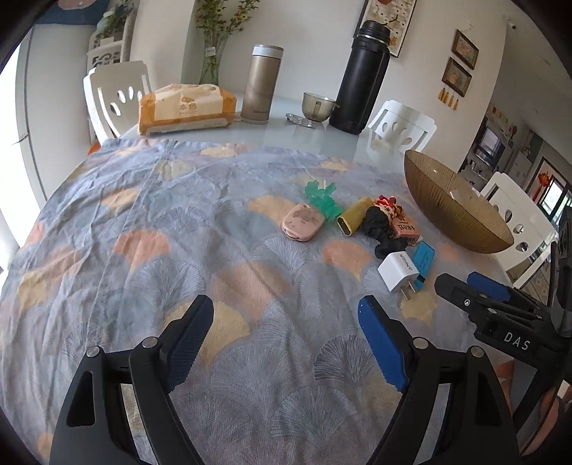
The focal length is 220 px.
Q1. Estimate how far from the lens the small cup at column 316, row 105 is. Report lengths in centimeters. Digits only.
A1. 55

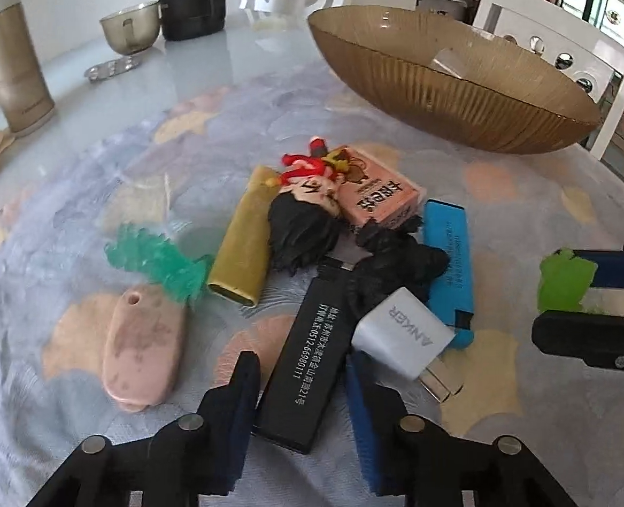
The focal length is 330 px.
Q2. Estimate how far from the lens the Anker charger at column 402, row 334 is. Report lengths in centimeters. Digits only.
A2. 11

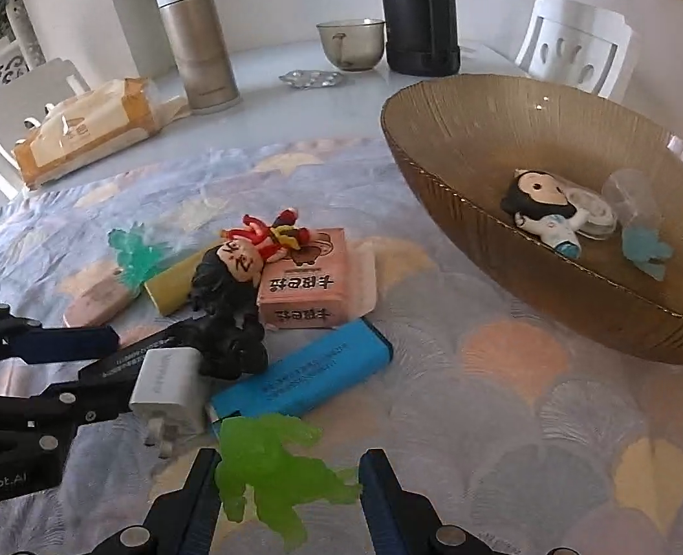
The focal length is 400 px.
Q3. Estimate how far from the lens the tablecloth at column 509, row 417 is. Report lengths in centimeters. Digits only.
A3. 15

